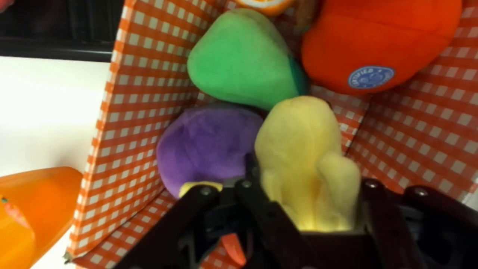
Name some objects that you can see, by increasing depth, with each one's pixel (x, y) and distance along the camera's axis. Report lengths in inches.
- orange plastic object: [353, 47]; 5.3 in
- red checkered box: [424, 130]; 6.0 in
- green plush toy: [242, 58]; 6.1 in
- purple plush toy: [211, 143]; 6.7 in
- orange plastic object: [38, 207]; 8.1 in

